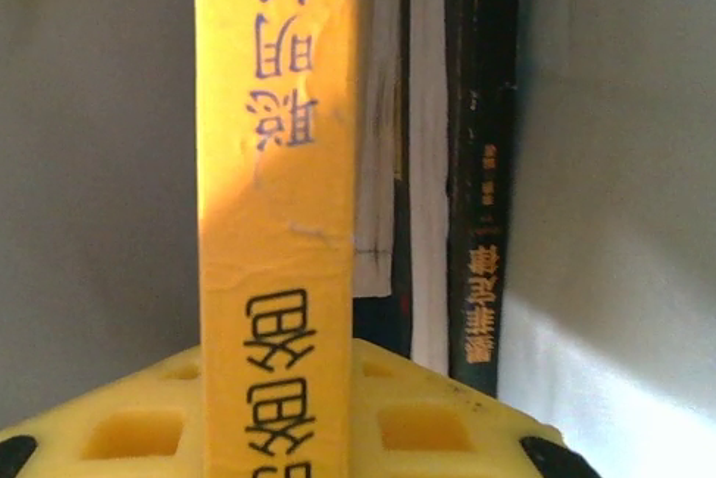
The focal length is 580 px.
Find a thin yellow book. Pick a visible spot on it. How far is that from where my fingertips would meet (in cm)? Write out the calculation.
Where the fingertips would meet: at (280, 373), depth ≈ 9.3 cm
Thin yellow book: at (277, 134), depth ≈ 4.7 cm
Forward = object depth - fingertip depth = 4.7 - 9.3 = -4.6 cm
Right of the fingertips ≈ -0.1 cm
Down from the fingertips ≈ -3.7 cm
Straight-line distance = √(forward² + right² + down²) = √((-4.6)² + (-0.1)² + (-3.7)²) = 5.9 cm
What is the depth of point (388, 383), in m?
0.075
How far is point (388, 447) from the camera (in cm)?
7.0
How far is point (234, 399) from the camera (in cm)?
5.0
